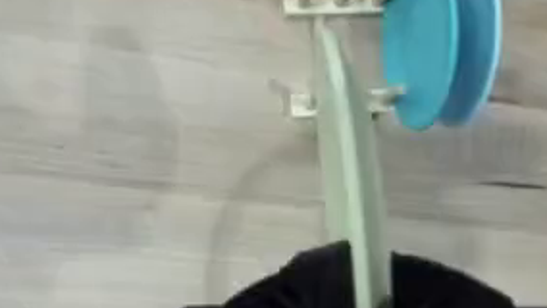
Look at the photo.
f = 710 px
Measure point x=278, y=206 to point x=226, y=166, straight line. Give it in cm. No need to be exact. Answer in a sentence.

A straight line from point x=278, y=206 to point x=226, y=166 would be 4 cm long.

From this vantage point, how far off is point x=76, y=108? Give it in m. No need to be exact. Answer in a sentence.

Measured from the camera, point x=76, y=108 is 0.49 m away.

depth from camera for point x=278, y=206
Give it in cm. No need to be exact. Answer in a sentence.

From the lens, point x=278, y=206 is about 49 cm away.

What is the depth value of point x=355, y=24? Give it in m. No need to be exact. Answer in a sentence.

Point x=355, y=24 sits 0.50 m from the camera.

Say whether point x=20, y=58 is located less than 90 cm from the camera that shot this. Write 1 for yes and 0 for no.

1

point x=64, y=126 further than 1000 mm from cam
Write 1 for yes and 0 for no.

0

